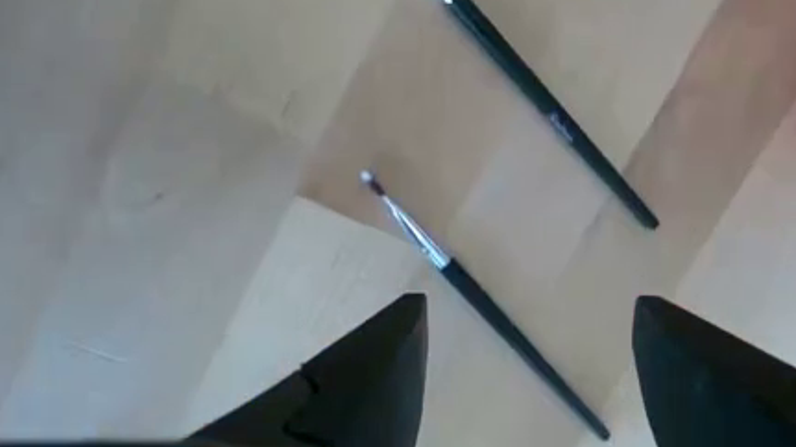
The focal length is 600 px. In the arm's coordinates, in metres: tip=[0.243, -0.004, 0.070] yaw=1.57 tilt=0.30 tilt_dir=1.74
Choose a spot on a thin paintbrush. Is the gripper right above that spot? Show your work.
Thin paintbrush: at (440, 259)
Spot straight below the gripper: (435, 196)
Gap right in the picture ~ 0.001 m
Gap up in the picture ~ -0.021 m
Picture right, in the arm's axes = (cos(yaw), sin(yaw)) = (cos(1.57), sin(1.57)) = (0.001, 1.000)
Picture up, in the arm's axes = (-sin(yaw), cos(yaw)) = (-1.000, 0.001)
Move = gap right * picture right + gap up * picture up = 0.001 * (0.001, 1.000) + (-0.021) * (-1.000, 0.001) = (0.021, 0.001) m
Goal = tip + move = (0.243, -0.004) + (0.021, 0.001) = (0.264, -0.003) m
Length of the move = sqrt(0.021**2 + 0.001**2) = 0.021 m
Lined up (within 0.02 m)? 0.021 >= 0.02, so no
